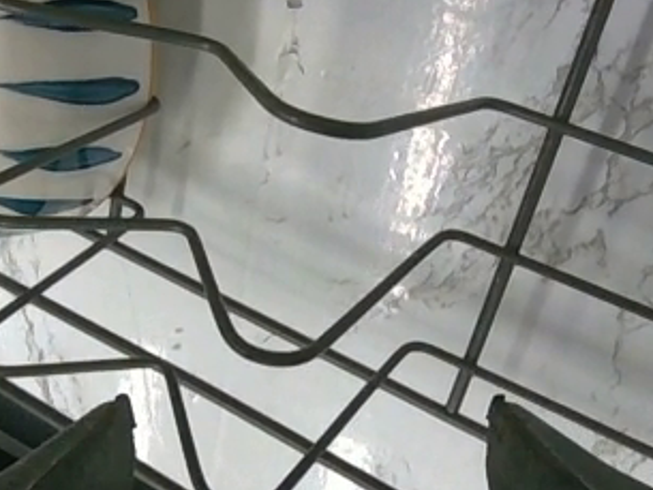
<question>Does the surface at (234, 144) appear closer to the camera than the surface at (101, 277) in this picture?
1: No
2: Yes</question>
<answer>2</answer>
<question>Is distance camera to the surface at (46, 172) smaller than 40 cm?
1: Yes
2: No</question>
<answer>1</answer>
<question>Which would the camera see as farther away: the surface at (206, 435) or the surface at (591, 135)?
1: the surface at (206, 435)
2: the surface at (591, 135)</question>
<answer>1</answer>
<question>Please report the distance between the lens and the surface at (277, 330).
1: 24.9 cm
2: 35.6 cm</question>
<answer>1</answer>
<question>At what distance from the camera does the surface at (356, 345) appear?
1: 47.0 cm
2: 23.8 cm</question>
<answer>2</answer>
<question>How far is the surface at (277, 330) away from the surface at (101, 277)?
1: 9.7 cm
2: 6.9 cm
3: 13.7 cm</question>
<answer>2</answer>
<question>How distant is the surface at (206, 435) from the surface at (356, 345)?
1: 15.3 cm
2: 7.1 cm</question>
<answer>2</answer>
